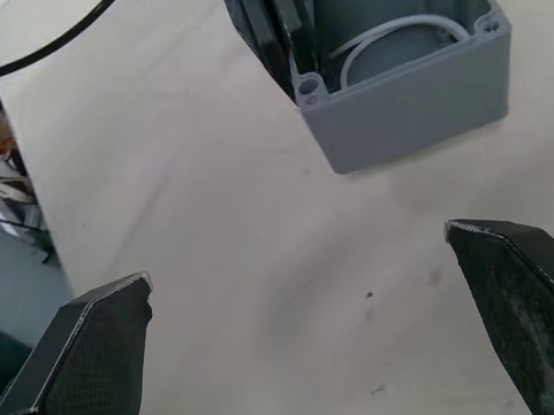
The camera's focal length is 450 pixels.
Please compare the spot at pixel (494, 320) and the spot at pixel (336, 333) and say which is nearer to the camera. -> the spot at pixel (494, 320)
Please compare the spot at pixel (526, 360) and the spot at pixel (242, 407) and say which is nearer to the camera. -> the spot at pixel (526, 360)
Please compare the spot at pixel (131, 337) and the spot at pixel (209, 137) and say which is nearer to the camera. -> the spot at pixel (131, 337)
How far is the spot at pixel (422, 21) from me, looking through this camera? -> 0.178 m
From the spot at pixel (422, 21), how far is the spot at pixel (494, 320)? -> 0.132 m
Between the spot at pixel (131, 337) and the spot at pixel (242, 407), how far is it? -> 0.104 m
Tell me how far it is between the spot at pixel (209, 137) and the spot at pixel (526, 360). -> 0.219 m
